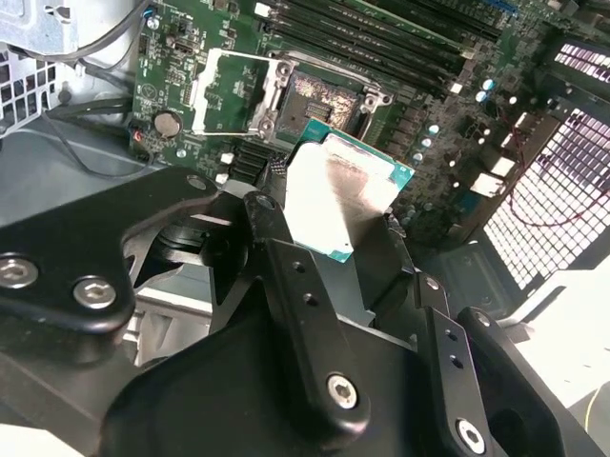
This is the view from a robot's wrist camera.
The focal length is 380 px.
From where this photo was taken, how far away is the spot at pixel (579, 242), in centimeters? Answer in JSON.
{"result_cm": 23.0}
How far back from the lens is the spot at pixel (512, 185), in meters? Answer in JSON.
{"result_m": 0.300}
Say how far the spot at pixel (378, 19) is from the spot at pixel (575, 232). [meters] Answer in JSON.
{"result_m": 0.191}
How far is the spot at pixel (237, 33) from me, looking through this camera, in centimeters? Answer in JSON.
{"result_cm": 27.2}
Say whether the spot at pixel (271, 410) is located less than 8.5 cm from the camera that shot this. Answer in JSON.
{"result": true}
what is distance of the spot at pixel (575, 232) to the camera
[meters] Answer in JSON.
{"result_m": 0.234}
